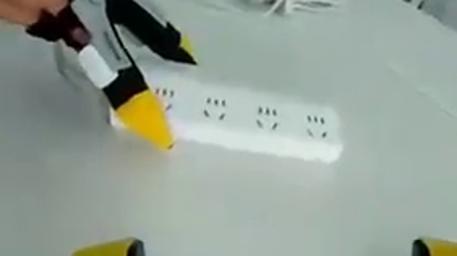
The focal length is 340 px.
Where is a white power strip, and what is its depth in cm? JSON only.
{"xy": [208, 112], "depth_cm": 28.1}
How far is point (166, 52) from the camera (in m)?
0.327
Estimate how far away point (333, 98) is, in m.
0.411
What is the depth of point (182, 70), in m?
0.349
